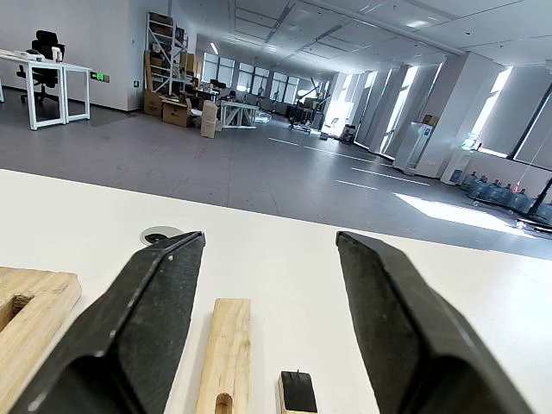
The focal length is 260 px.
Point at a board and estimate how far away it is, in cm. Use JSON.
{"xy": [225, 384], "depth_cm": 18.2}
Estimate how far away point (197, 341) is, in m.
0.231
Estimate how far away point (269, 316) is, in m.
0.276
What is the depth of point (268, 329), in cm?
26.2
